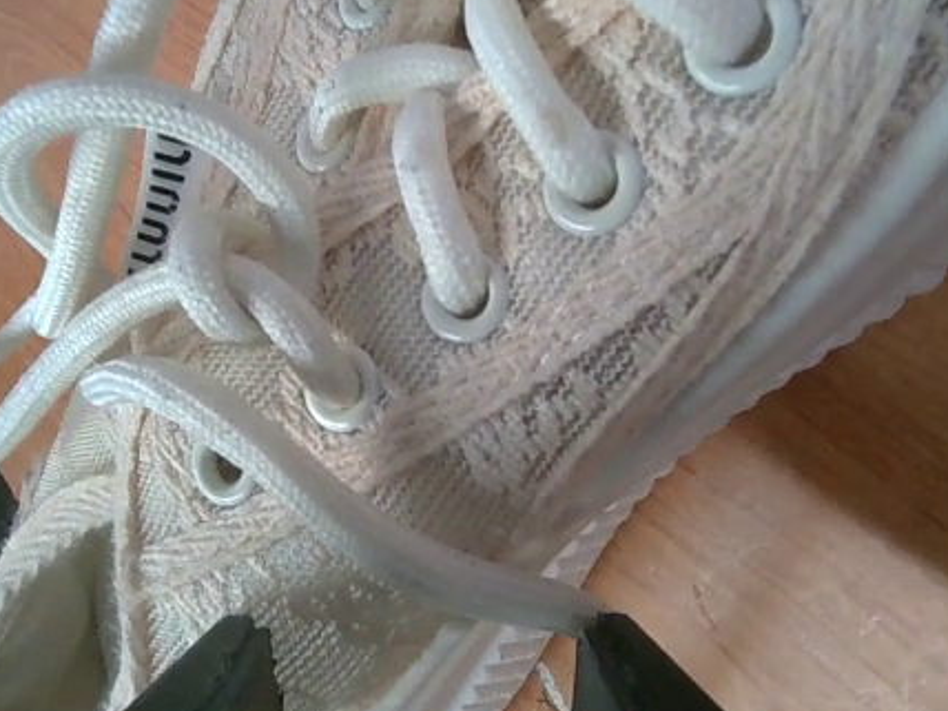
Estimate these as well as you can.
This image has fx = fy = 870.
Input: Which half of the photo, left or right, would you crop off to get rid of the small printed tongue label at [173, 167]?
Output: Left
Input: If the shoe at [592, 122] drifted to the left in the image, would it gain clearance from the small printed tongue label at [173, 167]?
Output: No
